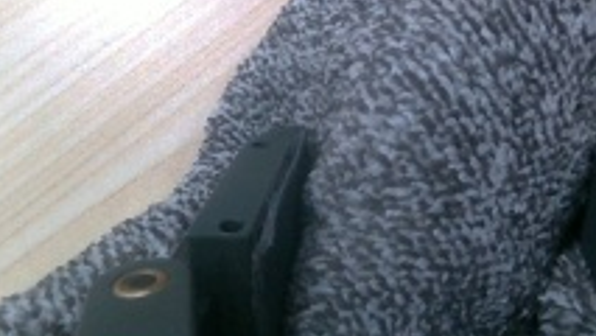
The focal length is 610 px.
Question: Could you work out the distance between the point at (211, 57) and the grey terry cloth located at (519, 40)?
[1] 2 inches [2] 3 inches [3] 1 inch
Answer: 2

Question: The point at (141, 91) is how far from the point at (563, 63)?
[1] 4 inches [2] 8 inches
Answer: 1

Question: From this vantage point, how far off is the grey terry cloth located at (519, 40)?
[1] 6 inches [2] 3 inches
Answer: 2

